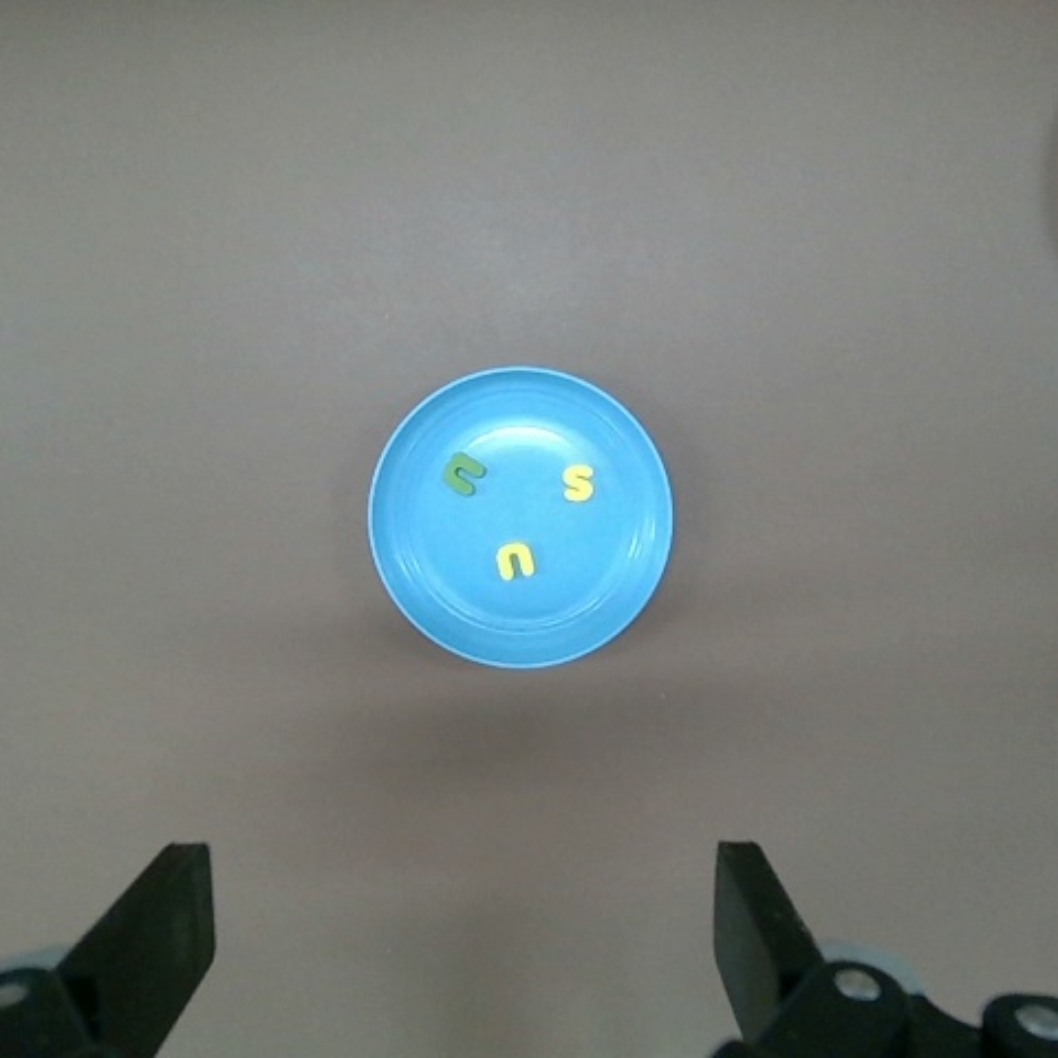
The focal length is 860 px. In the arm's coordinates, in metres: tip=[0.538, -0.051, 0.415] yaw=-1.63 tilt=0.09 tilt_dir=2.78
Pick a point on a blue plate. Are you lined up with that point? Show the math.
Blue plate: pixel (521, 508)
Where the gripper would land: (521, 524)
Offset right in the image ≈ -0.001 m
Offset up in the image ≈ 0.011 m
Image right, in the arm's axes = (cos(yaw), sin(yaw)) = (cos(-1.63), sin(-1.63)) = (-0.059, -0.998)
Image up, in the arm's axes = (-sin(yaw), cos(yaw)) = (0.998, -0.059)
Move = offset right × image right + offset up × image up = -0.001 × (-0.059, -0.998) + 0.011 × (0.998, -0.059) = (0.011, 0.000) m
Target = tip + move = (0.538, -0.051) + (0.011, 0.000) = (0.549, -0.051) m
Length of the move = √(0.011² + 0.000²) = 0.011 m
Lined up (within 0.02 m)? 0.011 < 0.02, so yes
